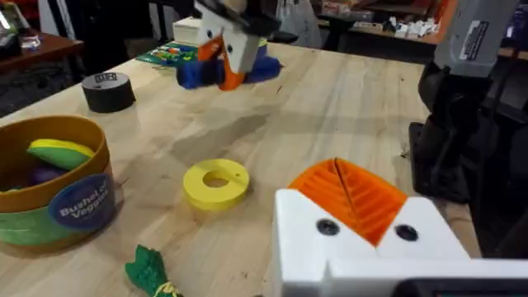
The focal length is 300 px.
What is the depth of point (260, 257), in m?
0.326
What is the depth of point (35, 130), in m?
0.358
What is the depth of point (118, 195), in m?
0.395
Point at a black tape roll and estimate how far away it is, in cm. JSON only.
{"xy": [108, 91], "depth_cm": 55.1}
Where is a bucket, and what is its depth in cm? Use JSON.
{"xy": [50, 194], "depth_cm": 27.3}
